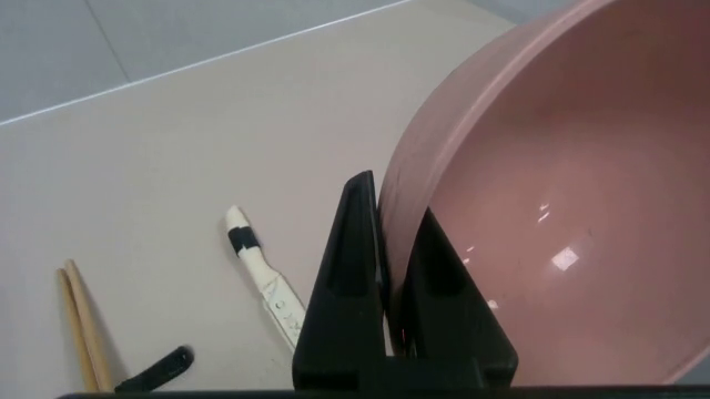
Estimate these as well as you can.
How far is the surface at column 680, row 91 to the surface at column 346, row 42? Around 56.6cm.
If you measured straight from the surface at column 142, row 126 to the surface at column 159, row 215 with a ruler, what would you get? Around 15.8cm.
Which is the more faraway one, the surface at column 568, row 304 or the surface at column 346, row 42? The surface at column 346, row 42.
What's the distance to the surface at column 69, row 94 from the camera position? Around 48.0cm.
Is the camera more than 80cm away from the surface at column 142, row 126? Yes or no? No.
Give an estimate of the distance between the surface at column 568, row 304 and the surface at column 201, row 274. Around 28.9cm.
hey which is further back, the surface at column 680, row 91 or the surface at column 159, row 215 The surface at column 159, row 215.
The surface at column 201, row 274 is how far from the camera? Around 32.8cm.
